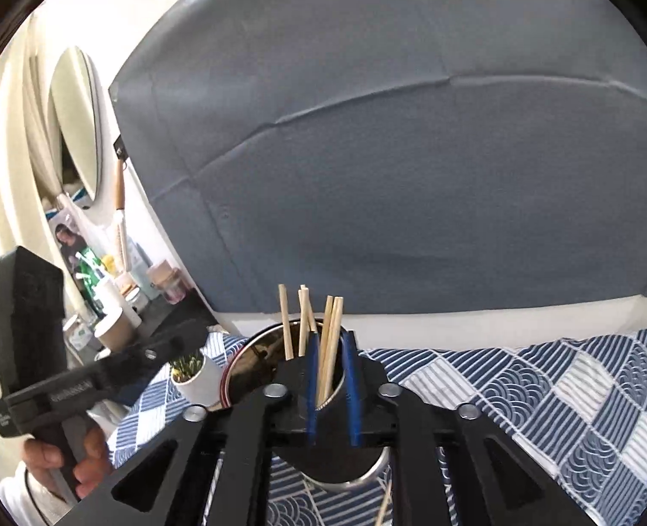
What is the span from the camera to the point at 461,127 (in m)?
0.215

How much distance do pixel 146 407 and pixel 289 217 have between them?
456 mm

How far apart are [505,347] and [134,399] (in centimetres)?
67.7

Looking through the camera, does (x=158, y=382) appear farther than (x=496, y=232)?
Yes

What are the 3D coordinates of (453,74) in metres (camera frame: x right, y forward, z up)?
(0.127, 0.186, 0.187)

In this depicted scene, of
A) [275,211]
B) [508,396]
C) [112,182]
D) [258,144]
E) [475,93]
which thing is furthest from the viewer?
[112,182]

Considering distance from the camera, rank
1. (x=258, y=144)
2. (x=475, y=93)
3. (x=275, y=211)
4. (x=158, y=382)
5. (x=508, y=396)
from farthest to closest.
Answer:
(x=158, y=382) → (x=275, y=211) → (x=258, y=144) → (x=508, y=396) → (x=475, y=93)

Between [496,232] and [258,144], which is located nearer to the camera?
[496,232]

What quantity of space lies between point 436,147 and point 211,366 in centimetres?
40.9

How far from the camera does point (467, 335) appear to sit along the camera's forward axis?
0.321m

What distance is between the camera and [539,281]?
26.6cm

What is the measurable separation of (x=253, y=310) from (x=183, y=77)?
0.462 meters

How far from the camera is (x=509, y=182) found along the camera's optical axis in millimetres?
223

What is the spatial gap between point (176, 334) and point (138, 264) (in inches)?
25.18

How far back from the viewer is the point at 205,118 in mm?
315

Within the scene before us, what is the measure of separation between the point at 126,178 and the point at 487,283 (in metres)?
0.750

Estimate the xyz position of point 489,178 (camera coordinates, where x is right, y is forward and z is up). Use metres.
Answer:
(0.178, 0.232, 0.093)

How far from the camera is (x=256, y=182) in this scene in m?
0.348

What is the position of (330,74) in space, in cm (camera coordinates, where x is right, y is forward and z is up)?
(0.7, 23.1, 20.5)

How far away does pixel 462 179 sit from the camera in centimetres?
24.6

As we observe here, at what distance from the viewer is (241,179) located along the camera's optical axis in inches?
13.98

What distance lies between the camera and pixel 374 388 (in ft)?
0.266

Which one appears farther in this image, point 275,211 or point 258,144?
point 275,211
